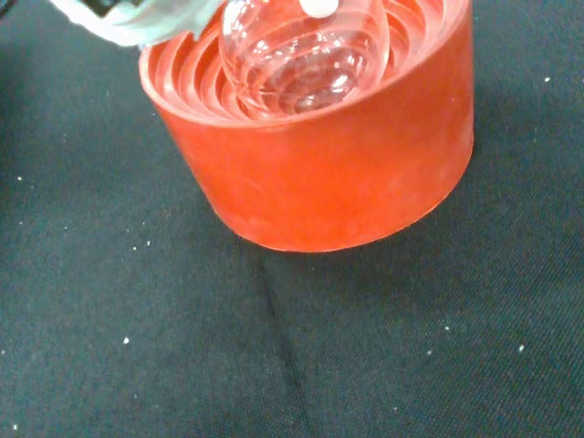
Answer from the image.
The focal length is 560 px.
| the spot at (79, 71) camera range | 11.0 inches. |
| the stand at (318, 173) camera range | 5.5 inches. |
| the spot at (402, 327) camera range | 5.5 inches. |
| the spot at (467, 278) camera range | 5.7 inches. |
